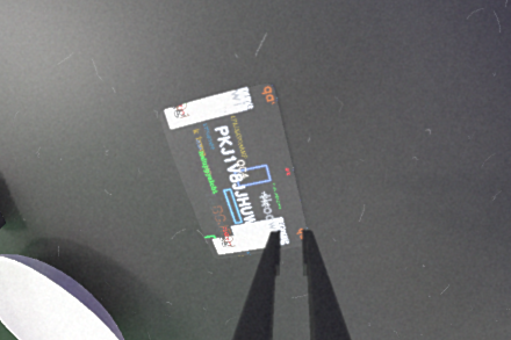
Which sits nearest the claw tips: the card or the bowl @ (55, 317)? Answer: the card
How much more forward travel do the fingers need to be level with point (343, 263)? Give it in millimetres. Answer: ~48 millimeters
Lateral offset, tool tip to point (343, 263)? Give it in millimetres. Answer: right by 30 millimeters
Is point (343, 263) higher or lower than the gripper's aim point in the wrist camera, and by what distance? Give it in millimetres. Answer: down by 55 millimeters
